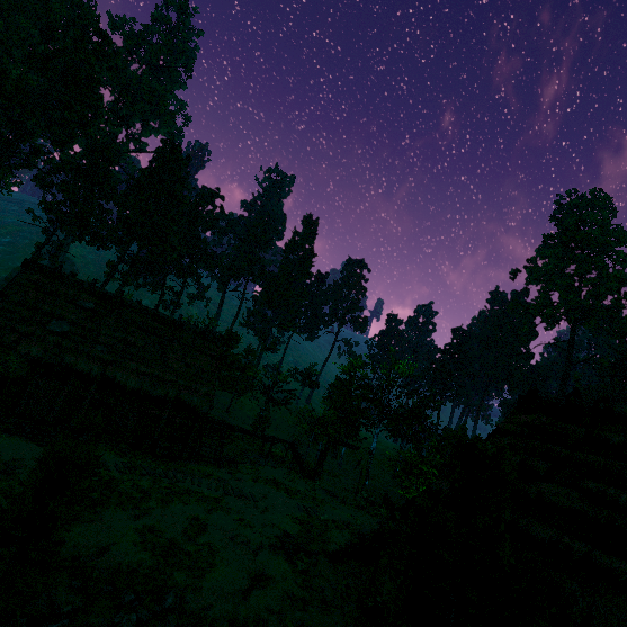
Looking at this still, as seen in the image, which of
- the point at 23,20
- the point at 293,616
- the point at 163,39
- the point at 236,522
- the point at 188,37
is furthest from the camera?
the point at 188,37

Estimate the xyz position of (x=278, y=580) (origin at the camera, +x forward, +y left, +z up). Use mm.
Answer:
(11351, 1104, -8364)

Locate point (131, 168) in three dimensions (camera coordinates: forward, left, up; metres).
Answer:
(63.70, 32.36, 25.77)

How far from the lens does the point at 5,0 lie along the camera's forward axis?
5064 centimetres

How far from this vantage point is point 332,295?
233 feet

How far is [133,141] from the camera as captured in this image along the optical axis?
210 feet

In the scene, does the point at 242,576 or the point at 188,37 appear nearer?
the point at 242,576

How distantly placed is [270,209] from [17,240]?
55.8 m

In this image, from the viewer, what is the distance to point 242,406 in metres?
50.4

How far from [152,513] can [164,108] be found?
5902 centimetres

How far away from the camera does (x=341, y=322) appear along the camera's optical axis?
65.8 m

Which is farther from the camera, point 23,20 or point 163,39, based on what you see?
point 163,39

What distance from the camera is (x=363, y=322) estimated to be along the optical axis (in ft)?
222

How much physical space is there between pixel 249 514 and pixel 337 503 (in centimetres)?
949

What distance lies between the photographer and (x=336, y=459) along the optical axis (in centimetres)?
4754

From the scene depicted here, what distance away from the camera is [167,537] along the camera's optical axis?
11.9 m

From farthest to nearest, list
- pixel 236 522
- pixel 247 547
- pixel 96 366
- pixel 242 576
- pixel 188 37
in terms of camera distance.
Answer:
pixel 188 37 → pixel 96 366 → pixel 236 522 → pixel 247 547 → pixel 242 576

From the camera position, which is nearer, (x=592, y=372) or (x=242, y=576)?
(x=242, y=576)

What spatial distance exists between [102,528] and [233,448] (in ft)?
56.8

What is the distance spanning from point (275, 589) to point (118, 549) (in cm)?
474

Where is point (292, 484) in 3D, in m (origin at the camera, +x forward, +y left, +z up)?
(23.87, 1.43, -11.29)

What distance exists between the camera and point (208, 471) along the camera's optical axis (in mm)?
20710

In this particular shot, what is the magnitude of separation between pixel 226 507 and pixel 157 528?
405 centimetres
